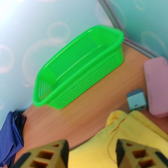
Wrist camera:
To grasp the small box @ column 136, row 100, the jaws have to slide right.
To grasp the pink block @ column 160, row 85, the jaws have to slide right.
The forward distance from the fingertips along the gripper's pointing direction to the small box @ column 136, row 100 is 14.4 centimetres.
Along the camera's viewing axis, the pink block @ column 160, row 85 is 22.0 centimetres out.
